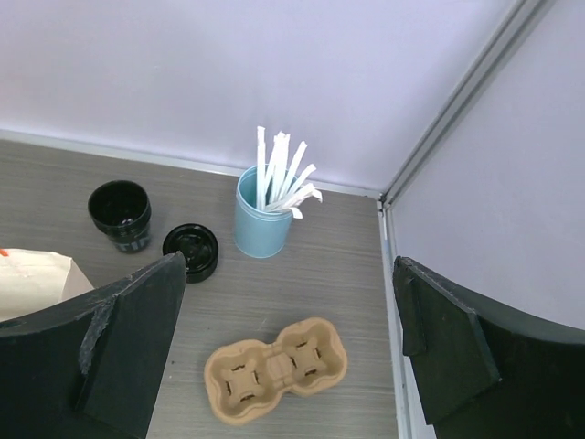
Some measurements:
Suppose the light blue cup seen at (x=260, y=232) gets towed away from the black cup seen at (x=119, y=206). Which side of the light blue cup seen at (x=260, y=232) is at the front, left or right?
A: left
B: right
-> B
If you stood facing the lens, would the light blue cup seen at (x=260, y=232) be on your right compared to the black cup seen at (x=119, y=206)?
A: no
B: yes
-> A
